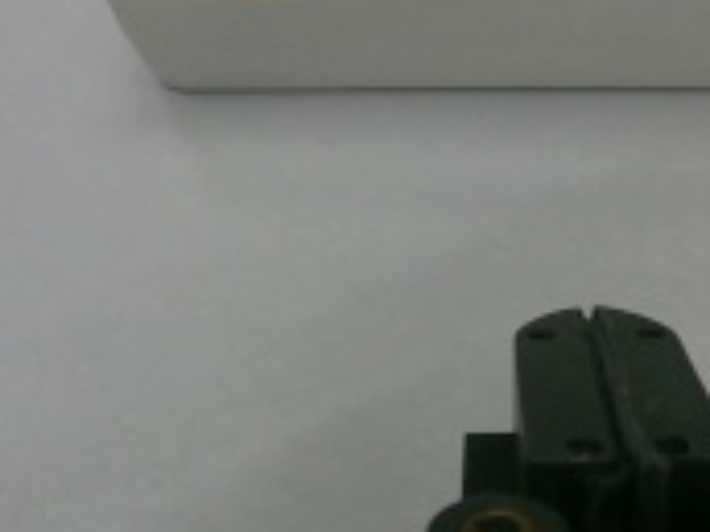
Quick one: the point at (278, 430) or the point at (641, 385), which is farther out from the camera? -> the point at (278, 430)
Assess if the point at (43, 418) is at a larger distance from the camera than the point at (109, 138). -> no
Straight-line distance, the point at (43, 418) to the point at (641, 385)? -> about 13 cm
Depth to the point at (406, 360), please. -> about 17 cm
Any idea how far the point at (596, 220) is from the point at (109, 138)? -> about 11 cm
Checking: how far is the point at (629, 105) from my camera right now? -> about 19 cm
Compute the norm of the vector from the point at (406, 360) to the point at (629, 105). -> about 7 cm
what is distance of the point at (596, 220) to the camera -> about 17 cm
